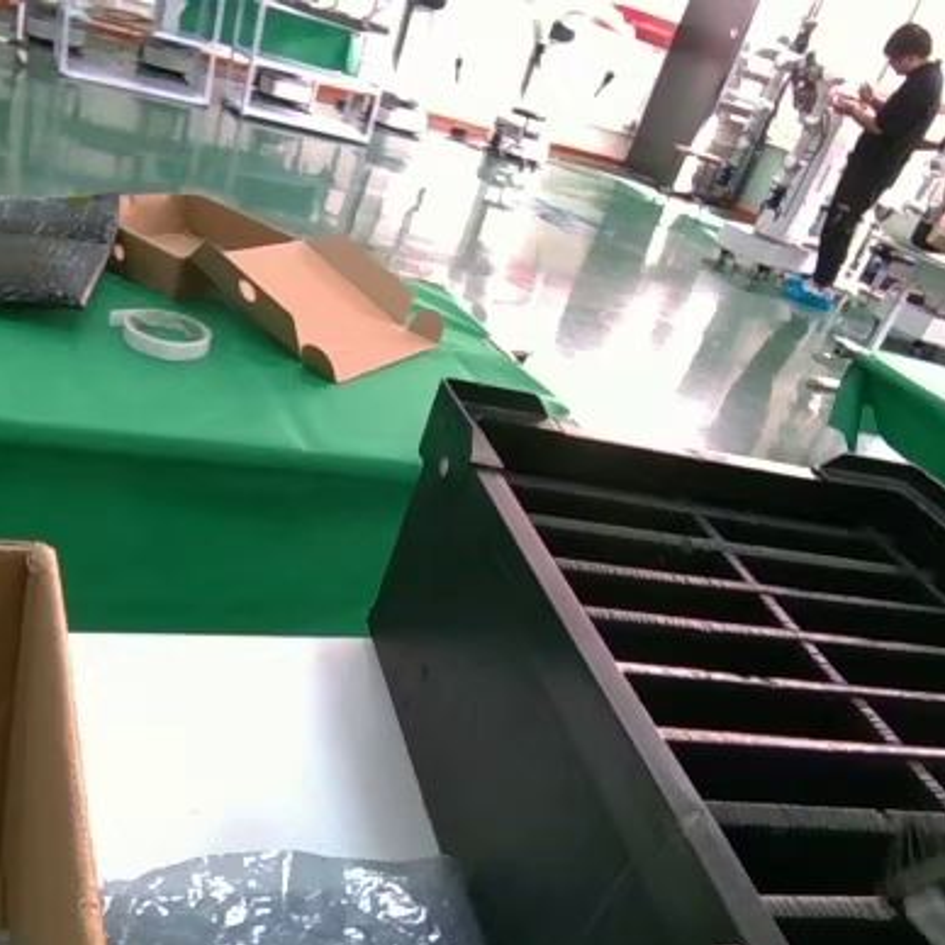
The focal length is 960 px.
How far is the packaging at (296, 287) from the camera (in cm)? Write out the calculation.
Real size ≈ 40.6 cm
Endpoints: (122, 200), (423, 351)
Size in the image = √((423 - 122)² + (351 - 200)²) = 337 px
Depth = focal length · real size / size in the image = 960 · 40.6 / 337 = 115.7 cm
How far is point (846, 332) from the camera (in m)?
5.783
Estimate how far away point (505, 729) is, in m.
0.402
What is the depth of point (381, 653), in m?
0.563
